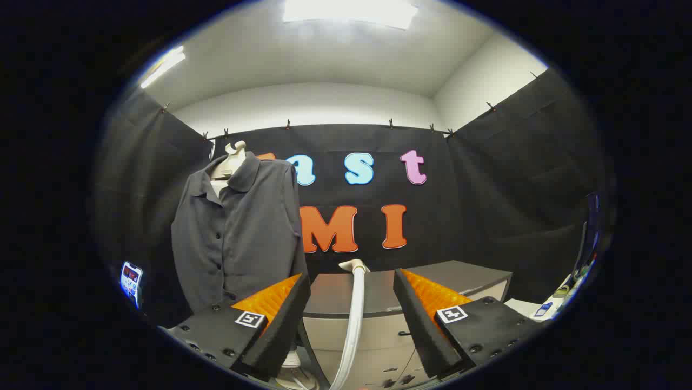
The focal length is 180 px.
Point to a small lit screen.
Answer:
(131, 281)

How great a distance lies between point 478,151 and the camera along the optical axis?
1.088 metres

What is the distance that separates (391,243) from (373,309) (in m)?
0.860

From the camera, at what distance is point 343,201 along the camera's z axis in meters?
1.152

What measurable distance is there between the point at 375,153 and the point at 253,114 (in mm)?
1679

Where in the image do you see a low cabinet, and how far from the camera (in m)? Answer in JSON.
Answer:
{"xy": [448, 273], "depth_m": 0.461}

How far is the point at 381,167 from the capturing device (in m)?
1.237

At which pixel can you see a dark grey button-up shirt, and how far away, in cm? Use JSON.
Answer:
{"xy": [238, 233], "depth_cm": 39.2}

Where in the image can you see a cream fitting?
(352, 265)

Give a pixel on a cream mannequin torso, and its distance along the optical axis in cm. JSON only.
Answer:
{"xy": [230, 162], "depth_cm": 47.9}

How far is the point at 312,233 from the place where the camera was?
3.573 feet

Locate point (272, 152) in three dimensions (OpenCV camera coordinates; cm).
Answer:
(-58.0, -41.7, 116.1)

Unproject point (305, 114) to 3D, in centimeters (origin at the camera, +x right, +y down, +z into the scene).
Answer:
(-53.5, -118.1, 178.9)

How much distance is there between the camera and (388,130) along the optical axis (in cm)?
135.8

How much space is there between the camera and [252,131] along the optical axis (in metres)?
1.221

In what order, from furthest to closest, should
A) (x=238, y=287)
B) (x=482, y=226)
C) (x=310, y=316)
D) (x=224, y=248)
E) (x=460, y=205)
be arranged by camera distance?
1. (x=460, y=205)
2. (x=482, y=226)
3. (x=224, y=248)
4. (x=238, y=287)
5. (x=310, y=316)

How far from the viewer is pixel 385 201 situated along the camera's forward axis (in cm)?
118.6

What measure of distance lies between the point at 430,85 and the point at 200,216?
10.204 ft

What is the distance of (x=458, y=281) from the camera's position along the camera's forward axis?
14.75 inches

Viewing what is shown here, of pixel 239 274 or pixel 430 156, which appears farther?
pixel 430 156

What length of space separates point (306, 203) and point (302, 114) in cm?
139.4

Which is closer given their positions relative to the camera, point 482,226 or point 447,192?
point 482,226
